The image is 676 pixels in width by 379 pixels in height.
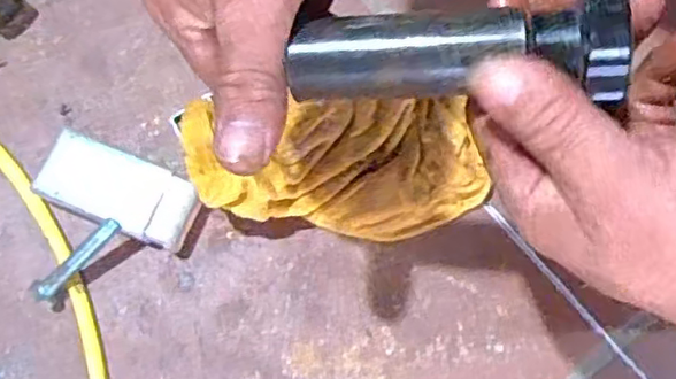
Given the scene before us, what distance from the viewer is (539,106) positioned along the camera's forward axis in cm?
22.3

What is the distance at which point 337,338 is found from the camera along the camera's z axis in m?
0.420

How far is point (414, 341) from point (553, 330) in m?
0.083

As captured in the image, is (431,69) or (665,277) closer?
(665,277)

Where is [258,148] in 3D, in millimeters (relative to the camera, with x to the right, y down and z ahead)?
(-26, -14, 238)

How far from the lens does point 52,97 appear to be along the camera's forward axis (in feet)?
1.492

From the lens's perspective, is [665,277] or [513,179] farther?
[513,179]

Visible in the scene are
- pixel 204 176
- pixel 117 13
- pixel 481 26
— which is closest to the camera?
pixel 481 26

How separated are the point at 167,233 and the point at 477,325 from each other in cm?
19.0

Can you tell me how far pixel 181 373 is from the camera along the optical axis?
1.364 ft

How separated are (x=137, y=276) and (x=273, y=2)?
0.800 feet

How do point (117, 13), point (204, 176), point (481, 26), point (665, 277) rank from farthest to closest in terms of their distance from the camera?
point (117, 13)
point (204, 176)
point (481, 26)
point (665, 277)

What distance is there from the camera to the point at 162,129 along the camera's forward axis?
45.0cm

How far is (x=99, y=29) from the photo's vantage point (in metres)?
0.469

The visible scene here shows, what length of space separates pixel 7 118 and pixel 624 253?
379 millimetres

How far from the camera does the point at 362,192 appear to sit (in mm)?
420

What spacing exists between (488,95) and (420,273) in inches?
8.50

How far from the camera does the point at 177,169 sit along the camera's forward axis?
0.438 meters

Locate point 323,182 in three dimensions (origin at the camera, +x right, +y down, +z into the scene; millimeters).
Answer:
(-8, -4, 418)

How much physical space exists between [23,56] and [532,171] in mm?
354

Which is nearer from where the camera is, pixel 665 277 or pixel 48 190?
pixel 665 277

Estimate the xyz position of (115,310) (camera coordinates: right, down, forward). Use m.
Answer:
(-0.131, 0.071, 0.423)

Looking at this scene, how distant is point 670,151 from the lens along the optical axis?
0.212 m
